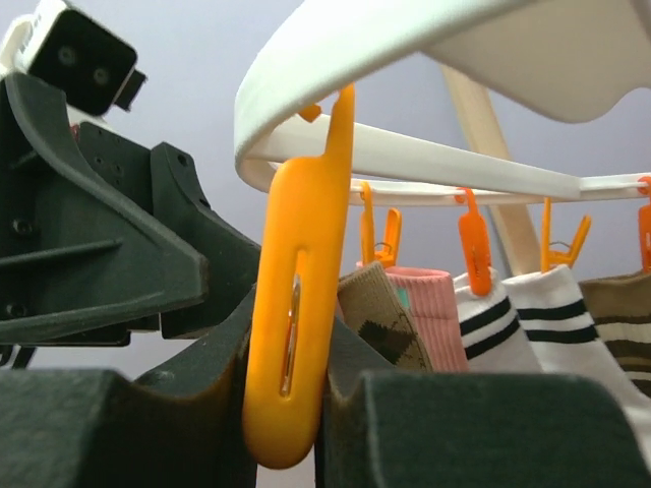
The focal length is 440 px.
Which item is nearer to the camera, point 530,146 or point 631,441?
point 631,441

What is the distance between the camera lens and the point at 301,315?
8.4cm

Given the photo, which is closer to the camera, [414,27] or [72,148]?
[414,27]

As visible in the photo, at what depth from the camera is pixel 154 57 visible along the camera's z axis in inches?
24.14

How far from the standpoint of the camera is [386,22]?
71mm

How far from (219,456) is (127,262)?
6.9 centimetres

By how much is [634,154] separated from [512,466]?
2.308 feet

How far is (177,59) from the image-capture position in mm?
618

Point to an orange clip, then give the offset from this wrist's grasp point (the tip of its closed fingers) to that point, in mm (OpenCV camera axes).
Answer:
[303,234], offset (8, -21, -65)

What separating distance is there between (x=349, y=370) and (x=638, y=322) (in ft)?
0.872

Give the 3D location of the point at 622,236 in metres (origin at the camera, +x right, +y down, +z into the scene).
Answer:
(0.407, -0.010, 0.613)

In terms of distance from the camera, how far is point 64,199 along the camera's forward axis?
14.4 cm

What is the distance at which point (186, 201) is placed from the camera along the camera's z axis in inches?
7.61

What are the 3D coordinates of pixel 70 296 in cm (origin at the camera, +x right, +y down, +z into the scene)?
(-8.0, 1.6, 13.4)

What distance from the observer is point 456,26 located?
0.218 ft

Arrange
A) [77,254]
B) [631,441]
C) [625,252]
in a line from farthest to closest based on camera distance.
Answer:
[625,252], [77,254], [631,441]

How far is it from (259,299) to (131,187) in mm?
144

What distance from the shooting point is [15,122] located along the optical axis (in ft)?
0.502
